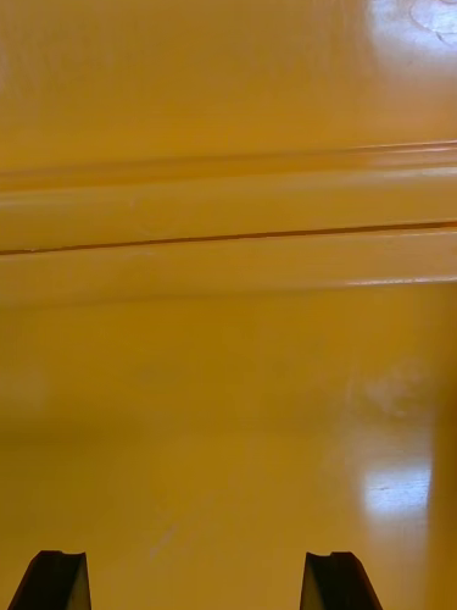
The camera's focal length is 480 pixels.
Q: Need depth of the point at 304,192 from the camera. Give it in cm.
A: 12.6
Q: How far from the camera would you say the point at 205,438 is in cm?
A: 21.5
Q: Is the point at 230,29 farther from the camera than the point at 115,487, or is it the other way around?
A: point at 115,487
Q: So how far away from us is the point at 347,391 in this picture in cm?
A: 21.4
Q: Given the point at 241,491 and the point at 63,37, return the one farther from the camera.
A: point at 241,491
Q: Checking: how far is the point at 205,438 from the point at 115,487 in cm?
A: 5.0
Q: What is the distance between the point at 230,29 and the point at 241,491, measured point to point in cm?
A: 19.1
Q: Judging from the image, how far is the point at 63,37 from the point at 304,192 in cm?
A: 10.8
